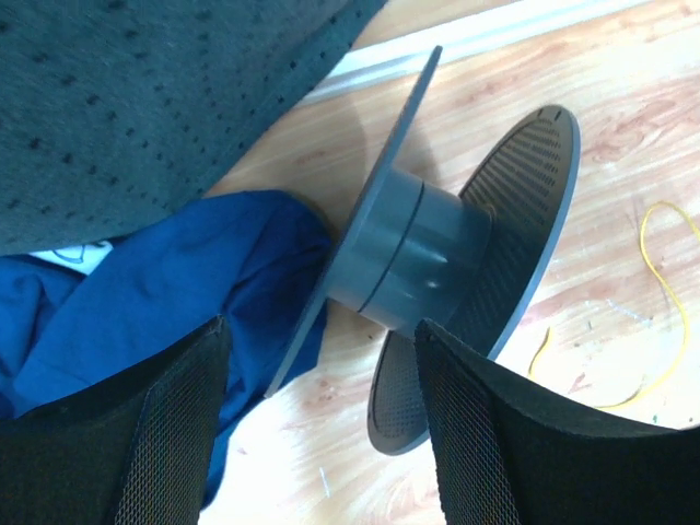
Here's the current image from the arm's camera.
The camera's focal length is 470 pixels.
> How far forward, along the gripper's axis, is the spool from the tips of the jaws?
6.5 cm
> how far is the spool off the gripper centerline, left or right?
5.5 cm to the right
